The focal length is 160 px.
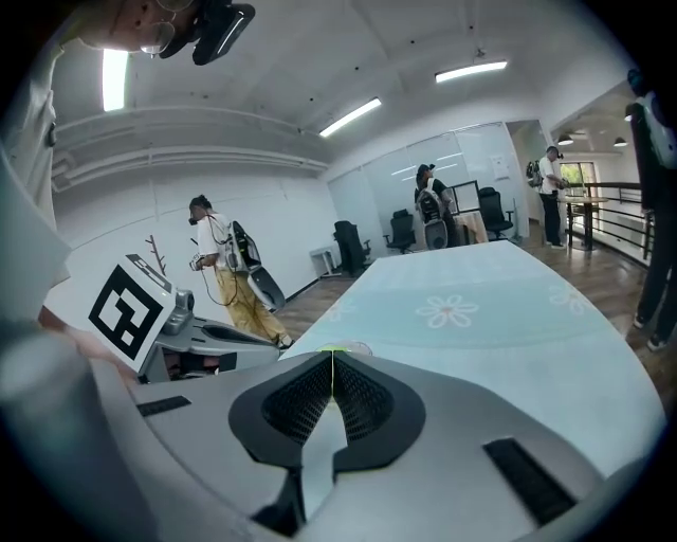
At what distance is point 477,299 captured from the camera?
1.124 feet

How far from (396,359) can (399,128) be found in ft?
13.64

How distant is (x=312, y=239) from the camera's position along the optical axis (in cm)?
362.7

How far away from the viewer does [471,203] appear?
76.65 inches

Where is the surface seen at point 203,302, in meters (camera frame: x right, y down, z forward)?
(-1.958, 0.468, 1.911)

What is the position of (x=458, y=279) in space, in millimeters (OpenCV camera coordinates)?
(408, 33, 466)

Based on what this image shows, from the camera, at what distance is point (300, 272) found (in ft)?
10.89

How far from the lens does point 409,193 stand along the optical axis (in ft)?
10.12

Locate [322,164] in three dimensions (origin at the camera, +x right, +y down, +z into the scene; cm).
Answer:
(-37.9, -253.8, 343.0)

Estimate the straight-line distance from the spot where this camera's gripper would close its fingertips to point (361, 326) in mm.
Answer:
351

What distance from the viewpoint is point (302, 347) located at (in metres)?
0.42

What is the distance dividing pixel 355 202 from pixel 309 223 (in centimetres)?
127.1

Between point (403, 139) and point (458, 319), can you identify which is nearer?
point (458, 319)

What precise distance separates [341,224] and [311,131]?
1895mm

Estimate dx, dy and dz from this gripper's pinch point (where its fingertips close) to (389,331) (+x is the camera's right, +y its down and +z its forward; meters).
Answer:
(0.136, 0.100, 0.266)

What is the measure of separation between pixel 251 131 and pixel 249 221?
5.871 ft

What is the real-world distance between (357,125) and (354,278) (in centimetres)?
357.3

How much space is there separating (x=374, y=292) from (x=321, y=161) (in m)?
4.21

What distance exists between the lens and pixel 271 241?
285.7cm

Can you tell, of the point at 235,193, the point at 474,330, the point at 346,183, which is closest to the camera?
the point at 474,330

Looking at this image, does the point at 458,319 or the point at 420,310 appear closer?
the point at 458,319

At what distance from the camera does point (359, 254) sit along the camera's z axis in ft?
9.51

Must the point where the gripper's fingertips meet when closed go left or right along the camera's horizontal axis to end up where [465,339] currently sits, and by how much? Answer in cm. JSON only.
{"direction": "right", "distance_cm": 26.3}

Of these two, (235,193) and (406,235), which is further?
(406,235)

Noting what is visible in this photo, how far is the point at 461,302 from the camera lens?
1.187 feet

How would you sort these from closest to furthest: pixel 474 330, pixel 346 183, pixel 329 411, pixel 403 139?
pixel 329 411 < pixel 474 330 < pixel 403 139 < pixel 346 183

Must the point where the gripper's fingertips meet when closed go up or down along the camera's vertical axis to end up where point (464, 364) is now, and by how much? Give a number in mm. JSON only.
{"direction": "down", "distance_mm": 110}
